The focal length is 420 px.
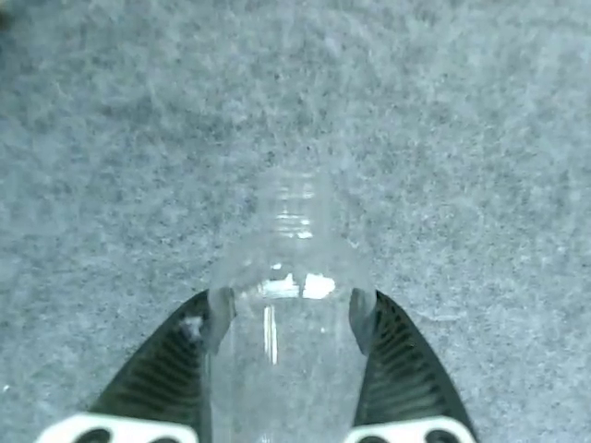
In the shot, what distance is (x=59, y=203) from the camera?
139 millimetres

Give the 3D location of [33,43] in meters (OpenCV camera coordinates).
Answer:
(-0.086, -0.056, 0.131)

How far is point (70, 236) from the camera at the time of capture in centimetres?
14.1

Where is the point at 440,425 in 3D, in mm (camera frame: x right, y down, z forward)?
(24, 36, 74)

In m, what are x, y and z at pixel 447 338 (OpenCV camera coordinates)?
(0.055, 0.045, 0.163)

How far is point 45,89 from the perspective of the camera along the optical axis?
0.133m

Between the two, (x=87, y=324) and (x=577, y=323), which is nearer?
(x=87, y=324)

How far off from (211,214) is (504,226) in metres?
0.110

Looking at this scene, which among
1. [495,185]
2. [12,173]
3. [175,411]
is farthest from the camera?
[495,185]

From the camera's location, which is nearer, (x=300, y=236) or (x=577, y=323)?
(x=300, y=236)

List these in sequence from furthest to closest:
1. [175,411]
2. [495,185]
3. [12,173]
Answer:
1. [495,185]
2. [12,173]
3. [175,411]

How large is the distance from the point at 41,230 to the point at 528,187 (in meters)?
0.174

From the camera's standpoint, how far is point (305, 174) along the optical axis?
5.78 inches

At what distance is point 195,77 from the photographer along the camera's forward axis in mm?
138

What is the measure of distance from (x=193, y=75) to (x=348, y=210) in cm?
7.0

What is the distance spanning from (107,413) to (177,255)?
75 mm

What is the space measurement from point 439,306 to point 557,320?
0.166 feet

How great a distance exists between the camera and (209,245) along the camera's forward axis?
0.483 ft

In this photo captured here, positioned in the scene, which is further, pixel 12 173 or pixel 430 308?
pixel 430 308

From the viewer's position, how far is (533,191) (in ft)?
0.518

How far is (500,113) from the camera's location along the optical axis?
0.152 meters

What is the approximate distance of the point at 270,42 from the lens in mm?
140

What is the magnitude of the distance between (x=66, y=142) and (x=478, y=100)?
14.2cm
